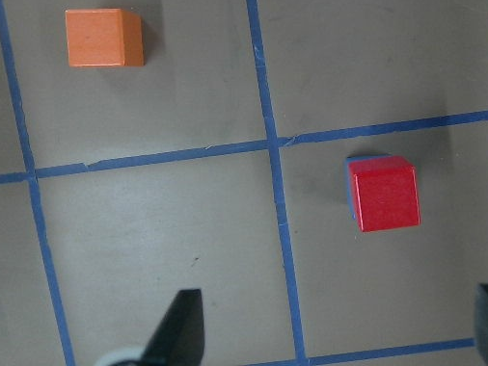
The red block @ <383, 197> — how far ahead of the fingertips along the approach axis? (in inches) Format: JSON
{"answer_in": 7.8}
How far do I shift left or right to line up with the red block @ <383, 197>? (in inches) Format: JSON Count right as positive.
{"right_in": 2.0}
